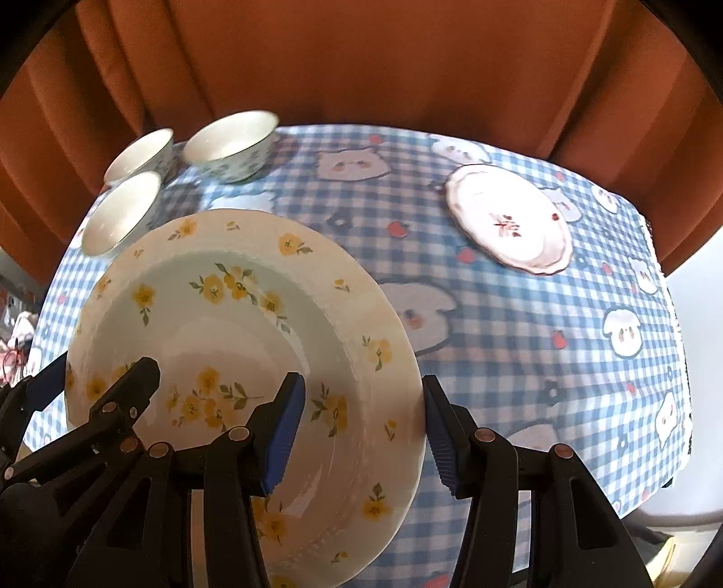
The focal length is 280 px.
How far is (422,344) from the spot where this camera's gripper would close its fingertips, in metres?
0.125

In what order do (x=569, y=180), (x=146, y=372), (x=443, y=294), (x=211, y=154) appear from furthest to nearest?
(x=569, y=180) → (x=211, y=154) → (x=443, y=294) → (x=146, y=372)

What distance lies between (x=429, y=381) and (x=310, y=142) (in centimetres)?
39.8

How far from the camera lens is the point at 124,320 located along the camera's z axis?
122mm

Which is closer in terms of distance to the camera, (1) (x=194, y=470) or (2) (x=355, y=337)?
(1) (x=194, y=470)

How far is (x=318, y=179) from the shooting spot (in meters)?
0.327

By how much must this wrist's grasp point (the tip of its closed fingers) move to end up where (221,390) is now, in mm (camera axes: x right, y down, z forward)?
(-77, 7, 6)

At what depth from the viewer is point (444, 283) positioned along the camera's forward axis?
0.269 meters

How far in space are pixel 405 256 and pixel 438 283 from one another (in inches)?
1.77

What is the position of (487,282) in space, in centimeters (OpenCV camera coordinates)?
(13.6, -3.0, 27.3)

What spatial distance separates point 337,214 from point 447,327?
171 millimetres

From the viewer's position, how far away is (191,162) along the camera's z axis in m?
0.246

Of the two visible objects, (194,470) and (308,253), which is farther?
(308,253)

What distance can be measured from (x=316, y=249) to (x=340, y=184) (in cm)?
23.1

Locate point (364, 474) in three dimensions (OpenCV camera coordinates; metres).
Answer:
(0.002, 0.067, 0.100)

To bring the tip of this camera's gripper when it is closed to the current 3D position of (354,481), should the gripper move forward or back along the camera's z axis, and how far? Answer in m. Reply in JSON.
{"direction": "back", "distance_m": 0.029}

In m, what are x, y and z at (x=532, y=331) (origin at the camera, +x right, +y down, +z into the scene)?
(0.182, 0.022, 0.252)

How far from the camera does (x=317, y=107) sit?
1.165 feet

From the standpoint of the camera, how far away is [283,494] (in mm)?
112

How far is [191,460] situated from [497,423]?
0.236 metres

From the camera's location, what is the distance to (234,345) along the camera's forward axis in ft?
0.453

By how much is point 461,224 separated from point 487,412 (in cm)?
18.4

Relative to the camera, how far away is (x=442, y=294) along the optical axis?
26.4 cm

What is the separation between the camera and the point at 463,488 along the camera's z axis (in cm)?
6.5

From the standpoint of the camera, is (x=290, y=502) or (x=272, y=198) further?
(x=272, y=198)

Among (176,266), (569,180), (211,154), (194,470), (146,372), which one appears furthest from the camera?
(569,180)

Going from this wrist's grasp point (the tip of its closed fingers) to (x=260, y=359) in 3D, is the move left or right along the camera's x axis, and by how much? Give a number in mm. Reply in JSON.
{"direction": "left", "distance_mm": 52}
